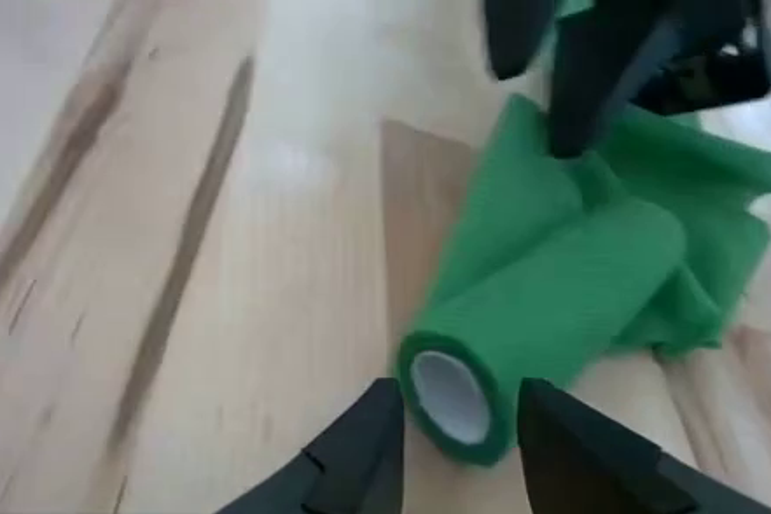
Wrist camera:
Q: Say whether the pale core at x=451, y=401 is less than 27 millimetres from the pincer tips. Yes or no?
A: Yes
